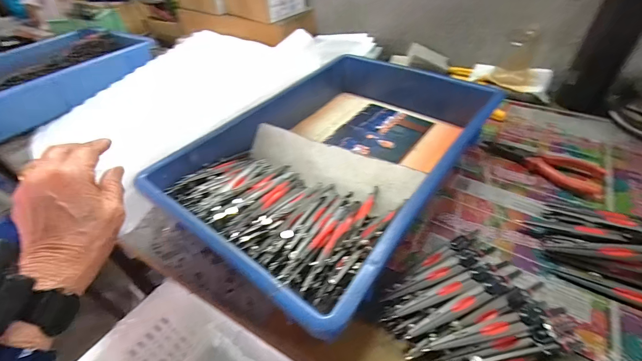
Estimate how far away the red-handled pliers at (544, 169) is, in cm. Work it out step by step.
Edges: (481, 141), (603, 186)
Real size parallel to the image plane ≈ 18.3 cm
Size in the image = √((603 - 481)² + (186 - 141)²) = 130 px
Focal length ≈ 300 px
Distance from the camera = focal length × real size / size in the image = 300 × 18.3 / 130 = 42.2 cm
